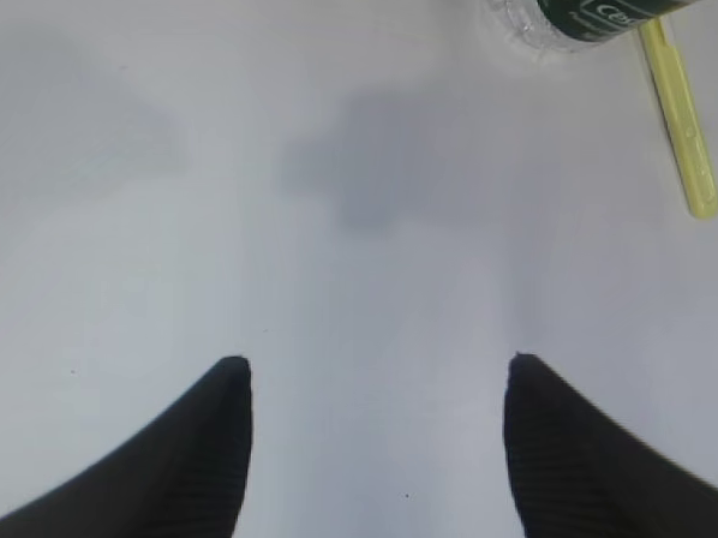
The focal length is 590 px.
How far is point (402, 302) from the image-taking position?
0.878ft

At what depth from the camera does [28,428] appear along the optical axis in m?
0.236

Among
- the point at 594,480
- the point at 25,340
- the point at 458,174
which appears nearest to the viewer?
the point at 594,480

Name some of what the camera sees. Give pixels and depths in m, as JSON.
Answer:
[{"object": "yellow knife", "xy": [680, 118], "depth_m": 0.284}]

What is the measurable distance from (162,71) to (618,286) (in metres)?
0.232

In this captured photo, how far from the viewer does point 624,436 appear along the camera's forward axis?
89 mm

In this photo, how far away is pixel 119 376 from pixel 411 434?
0.420 ft

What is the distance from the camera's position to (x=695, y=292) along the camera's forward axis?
0.305 meters

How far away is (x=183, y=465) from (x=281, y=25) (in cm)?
20.6

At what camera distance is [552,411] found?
9.5 cm

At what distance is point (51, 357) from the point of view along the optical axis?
0.772ft

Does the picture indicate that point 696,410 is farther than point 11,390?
Yes

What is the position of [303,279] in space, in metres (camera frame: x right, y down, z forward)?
(-0.024, 0.004, 0.256)

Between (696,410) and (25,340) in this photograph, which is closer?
(25,340)

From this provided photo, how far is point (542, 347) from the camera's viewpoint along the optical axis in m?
0.286

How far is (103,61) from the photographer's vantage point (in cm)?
22.9

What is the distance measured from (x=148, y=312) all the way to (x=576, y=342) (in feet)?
0.652

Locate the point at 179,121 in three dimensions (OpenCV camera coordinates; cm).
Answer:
(-7.2, -5.9, 23.8)
